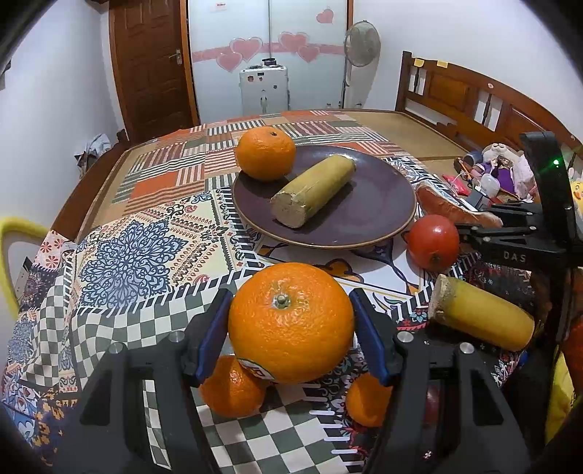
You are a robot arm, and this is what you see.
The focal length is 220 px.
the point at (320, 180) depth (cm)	19.7
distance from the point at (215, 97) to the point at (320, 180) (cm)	197.9
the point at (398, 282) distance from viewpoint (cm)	16.5
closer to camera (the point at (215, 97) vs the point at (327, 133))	point at (327, 133)
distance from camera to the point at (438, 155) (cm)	84.1
